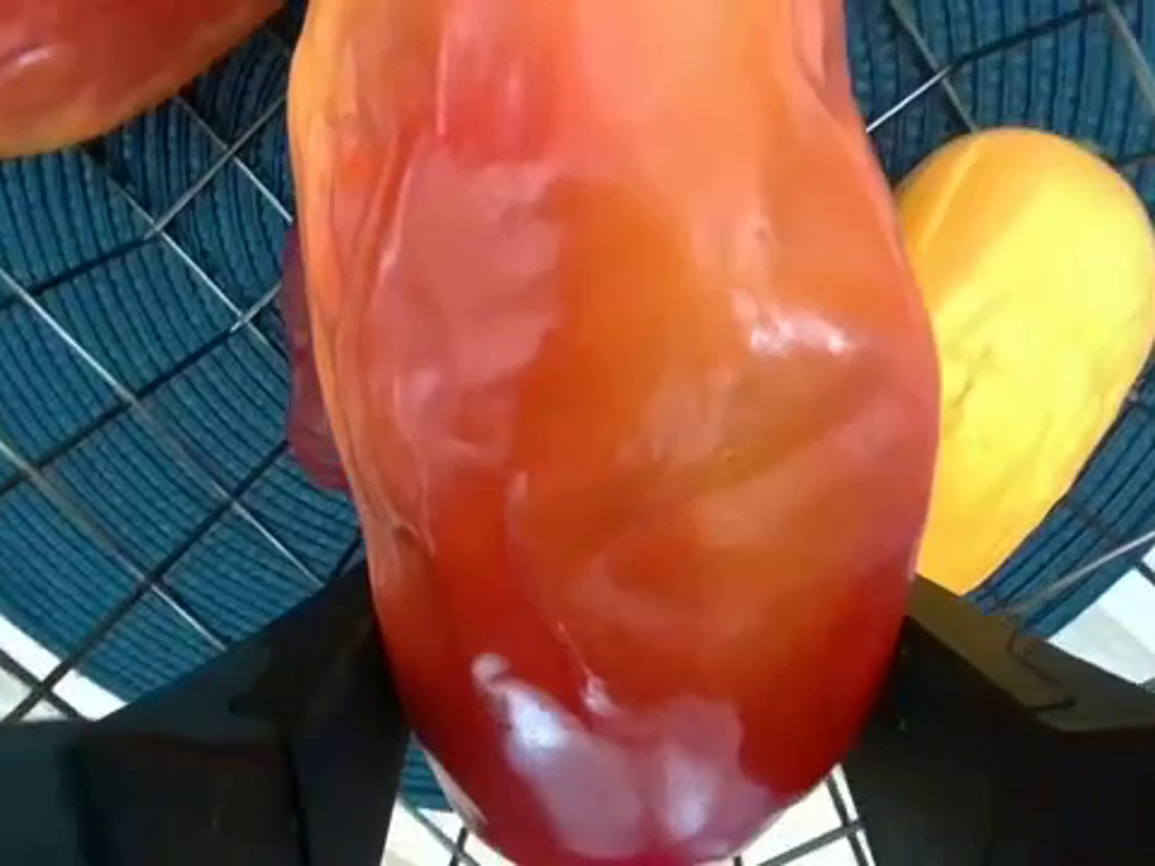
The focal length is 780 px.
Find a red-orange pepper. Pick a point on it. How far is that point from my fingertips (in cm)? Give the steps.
Where the fingertips would meet: pixel (607, 571), depth ≈ 10.9 cm
Red-orange pepper: pixel (624, 333), depth ≈ 5.9 cm
Forward = object depth - fingertip depth = 5.9 - 10.9 = -5.0 cm
Right of the fingertips ≈ -0.4 cm
Down from the fingertips ≈ -2.7 cm
Total distance = sqrt(forward^2 + right^2 + down^2) = sqrt((-5.0)^2 + (-0.4)^2 + (-2.7)^2) = 5.7 cm
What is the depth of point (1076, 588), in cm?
20.6
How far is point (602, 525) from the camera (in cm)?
6.4
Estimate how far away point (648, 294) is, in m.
0.059
